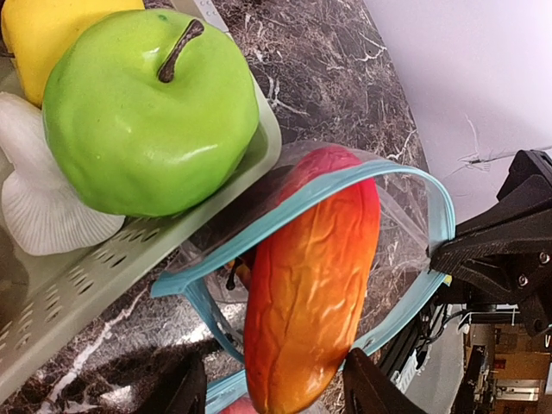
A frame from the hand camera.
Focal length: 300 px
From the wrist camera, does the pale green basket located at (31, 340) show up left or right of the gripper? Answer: left
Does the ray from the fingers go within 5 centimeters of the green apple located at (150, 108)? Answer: no
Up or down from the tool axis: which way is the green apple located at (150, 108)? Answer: up
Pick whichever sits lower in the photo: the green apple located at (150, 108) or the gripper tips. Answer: the gripper tips
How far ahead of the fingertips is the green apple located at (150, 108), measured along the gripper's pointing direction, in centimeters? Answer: 1.3 centimeters
